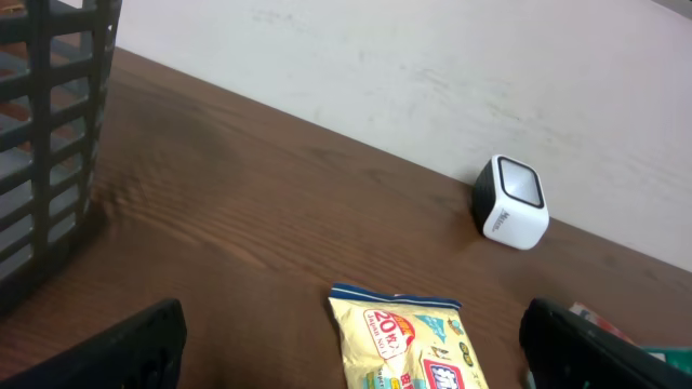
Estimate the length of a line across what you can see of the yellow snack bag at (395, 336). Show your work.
True size ≈ 10.2 cm
Endpoints: (342, 336), (467, 336)
Size in the image = 467 − 342 = 125 px
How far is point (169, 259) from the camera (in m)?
0.285
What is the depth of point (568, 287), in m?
0.477
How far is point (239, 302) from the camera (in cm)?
27.9
